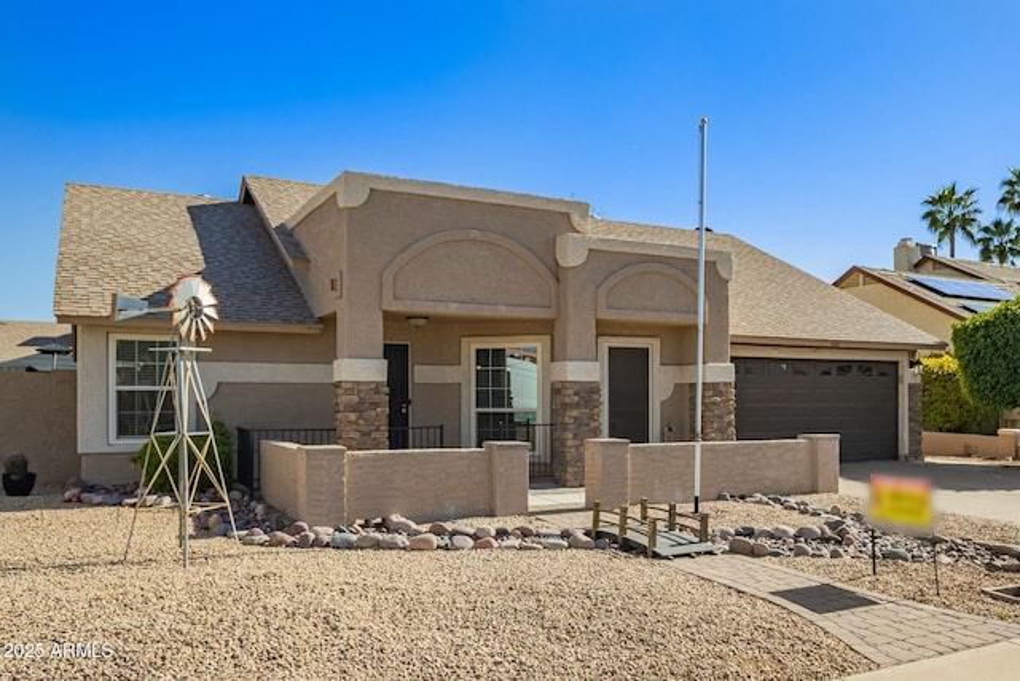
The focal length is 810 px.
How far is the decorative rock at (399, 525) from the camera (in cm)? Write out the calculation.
Endpoints: (384, 520), (417, 526)
Real size: about 41.3 cm
Size in the image = sqrt((417 - 384)^2 + (526 - 520)^2) = 34 px
Depth = focal length * real size / size in the image = 810 * 41.3 / 34 = 983.9 cm
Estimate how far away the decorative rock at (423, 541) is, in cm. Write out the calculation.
Endpoints: (408, 542), (438, 542)
Real size: about 32.7 cm
Size in the image = 438 - 408 = 30 px
Depth = focal length * real size / size in the image = 810 * 32.7 / 30 = 882.9 cm
